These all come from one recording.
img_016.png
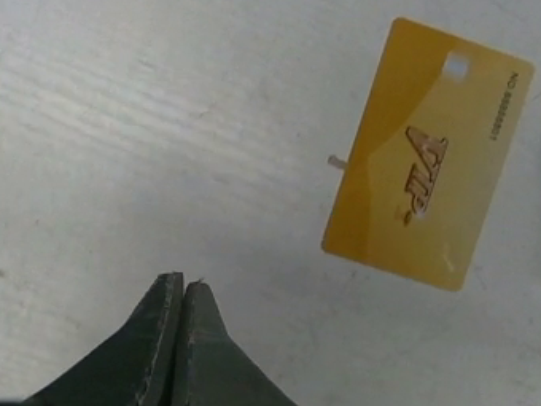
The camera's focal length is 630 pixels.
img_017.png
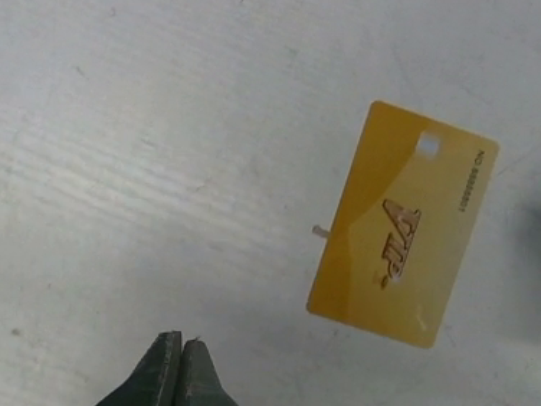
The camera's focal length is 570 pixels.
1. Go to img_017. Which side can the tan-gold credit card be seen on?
Right.
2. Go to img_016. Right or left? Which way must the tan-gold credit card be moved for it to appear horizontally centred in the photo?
Left.
